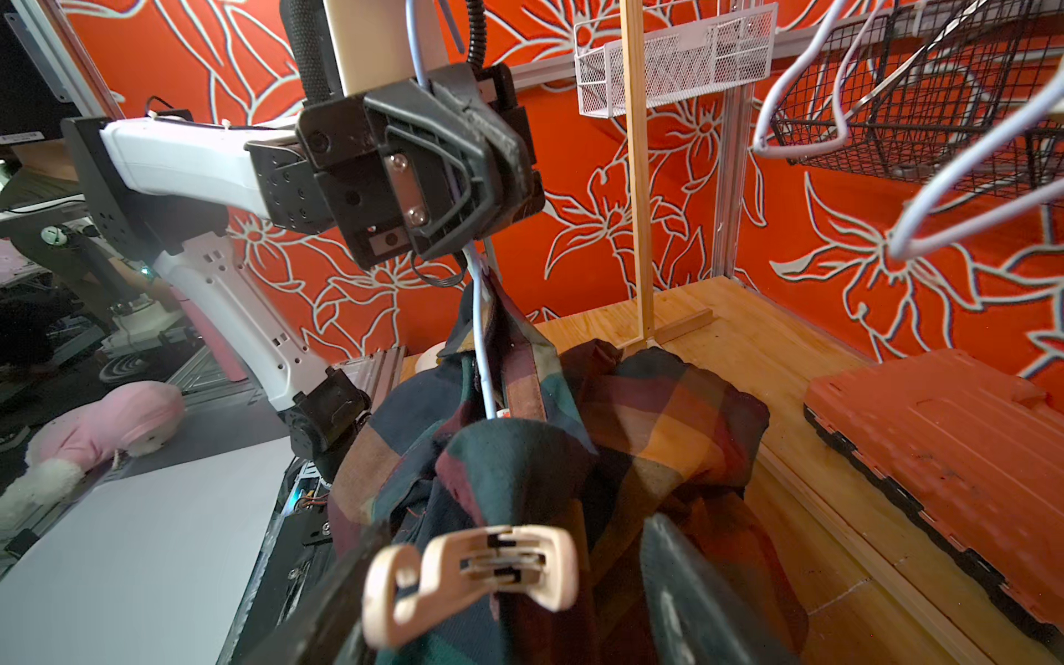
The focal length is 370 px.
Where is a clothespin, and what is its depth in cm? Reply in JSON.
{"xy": [522, 557], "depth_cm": 8.7}
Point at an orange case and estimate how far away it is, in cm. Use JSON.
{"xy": [951, 433], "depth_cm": 35.9}
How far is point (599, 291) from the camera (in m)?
0.836
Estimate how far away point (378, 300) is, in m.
0.763
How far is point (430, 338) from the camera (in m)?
0.818
